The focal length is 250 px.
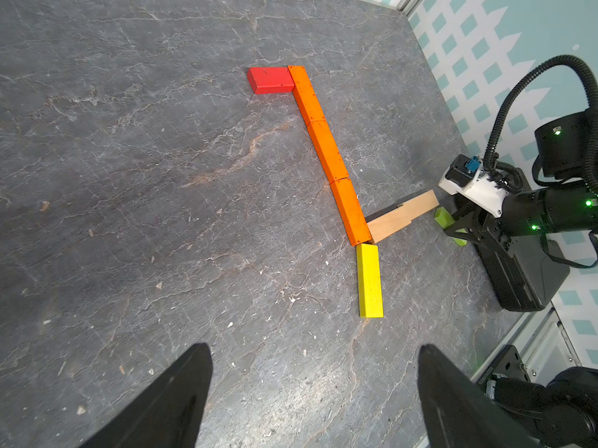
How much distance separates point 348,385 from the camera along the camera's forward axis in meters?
0.291

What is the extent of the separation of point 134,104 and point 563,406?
1.917 ft

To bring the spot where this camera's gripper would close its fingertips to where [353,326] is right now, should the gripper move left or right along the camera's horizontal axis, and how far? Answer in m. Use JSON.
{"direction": "right", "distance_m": 0.063}

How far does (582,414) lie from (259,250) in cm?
40.2

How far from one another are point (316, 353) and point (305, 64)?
40.4 cm

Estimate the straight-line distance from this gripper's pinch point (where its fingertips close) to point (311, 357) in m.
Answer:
0.206

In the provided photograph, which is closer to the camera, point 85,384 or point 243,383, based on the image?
point 85,384

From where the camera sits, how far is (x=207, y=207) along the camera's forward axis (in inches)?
10.98

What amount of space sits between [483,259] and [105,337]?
1.855 feet

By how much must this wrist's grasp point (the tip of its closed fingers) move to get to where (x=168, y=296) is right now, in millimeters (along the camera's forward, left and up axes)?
(146, 127, -15)

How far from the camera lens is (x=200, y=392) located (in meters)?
0.093

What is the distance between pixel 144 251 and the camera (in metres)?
0.244

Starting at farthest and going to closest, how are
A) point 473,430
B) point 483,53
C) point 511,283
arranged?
point 483,53
point 511,283
point 473,430

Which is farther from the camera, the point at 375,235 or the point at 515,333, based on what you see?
the point at 515,333

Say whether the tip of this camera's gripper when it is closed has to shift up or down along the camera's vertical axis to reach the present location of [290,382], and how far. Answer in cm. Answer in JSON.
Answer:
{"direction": "down", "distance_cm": 10.6}

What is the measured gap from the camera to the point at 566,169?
0.271 m

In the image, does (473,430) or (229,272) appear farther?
(229,272)

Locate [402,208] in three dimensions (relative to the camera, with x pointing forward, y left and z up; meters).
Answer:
(0.396, -0.169, 0.024)

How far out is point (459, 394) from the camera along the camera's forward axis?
0.225 feet

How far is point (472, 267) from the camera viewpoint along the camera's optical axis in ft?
1.475

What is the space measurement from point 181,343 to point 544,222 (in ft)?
1.447

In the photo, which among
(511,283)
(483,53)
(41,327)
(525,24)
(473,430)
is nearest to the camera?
(473,430)

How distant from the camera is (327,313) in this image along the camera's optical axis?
30.3 cm

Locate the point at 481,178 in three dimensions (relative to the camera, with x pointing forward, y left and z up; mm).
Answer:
(348, -266, 62)

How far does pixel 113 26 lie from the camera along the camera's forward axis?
0.951 ft

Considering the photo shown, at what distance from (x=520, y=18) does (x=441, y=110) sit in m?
0.203

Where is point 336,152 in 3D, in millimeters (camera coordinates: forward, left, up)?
(365, -57, 99)
